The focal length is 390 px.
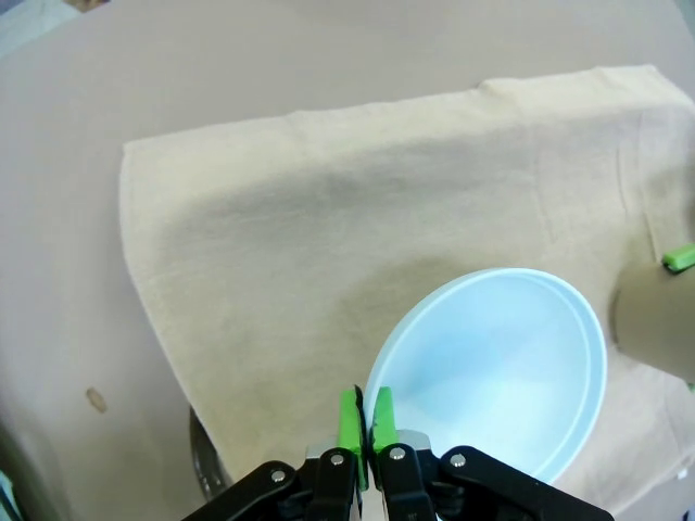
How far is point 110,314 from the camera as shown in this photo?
0.173 m

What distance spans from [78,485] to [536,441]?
0.819 ft

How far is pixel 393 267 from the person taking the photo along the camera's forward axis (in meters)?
0.194

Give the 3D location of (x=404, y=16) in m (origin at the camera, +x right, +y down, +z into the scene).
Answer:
(0.038, -0.152, 0.203)

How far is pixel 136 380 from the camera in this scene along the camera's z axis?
0.584ft

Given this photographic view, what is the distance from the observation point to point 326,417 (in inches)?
7.32

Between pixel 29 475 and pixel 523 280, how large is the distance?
289 mm

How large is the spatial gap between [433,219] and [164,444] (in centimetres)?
18.6

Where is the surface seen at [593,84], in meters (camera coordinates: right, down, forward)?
(0.190, -0.139, 0.232)

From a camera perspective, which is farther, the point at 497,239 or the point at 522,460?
the point at 497,239

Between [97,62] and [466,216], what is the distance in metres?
0.219

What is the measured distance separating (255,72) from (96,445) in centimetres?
22.0

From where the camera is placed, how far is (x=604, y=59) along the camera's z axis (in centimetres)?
25.0

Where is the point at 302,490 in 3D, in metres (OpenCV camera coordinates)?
(-0.010, 0.056, 0.089)

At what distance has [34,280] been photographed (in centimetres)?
16.1

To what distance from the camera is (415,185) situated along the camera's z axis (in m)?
0.197

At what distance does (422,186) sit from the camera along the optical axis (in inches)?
7.79

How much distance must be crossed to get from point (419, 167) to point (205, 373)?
0.488 feet

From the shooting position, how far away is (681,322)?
0.475 ft
